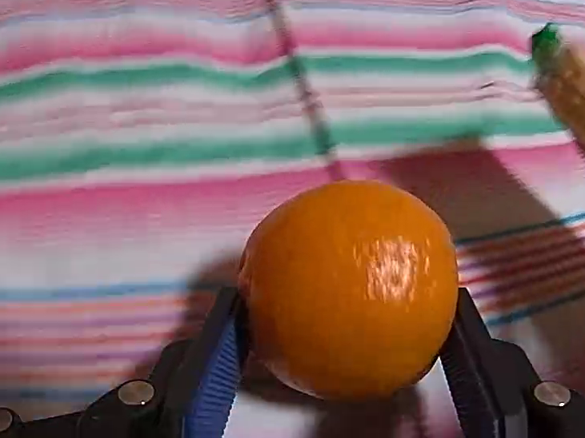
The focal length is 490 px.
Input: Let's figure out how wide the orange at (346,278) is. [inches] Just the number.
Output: 1.8
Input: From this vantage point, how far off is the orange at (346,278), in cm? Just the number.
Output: 9.3
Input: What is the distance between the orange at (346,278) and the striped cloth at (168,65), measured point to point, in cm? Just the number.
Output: 13.9
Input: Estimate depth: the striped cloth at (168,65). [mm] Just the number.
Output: 193
